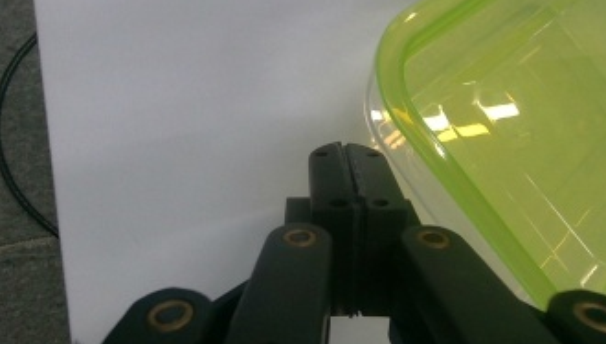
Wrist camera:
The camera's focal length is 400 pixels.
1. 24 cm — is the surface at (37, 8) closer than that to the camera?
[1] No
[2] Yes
[2]
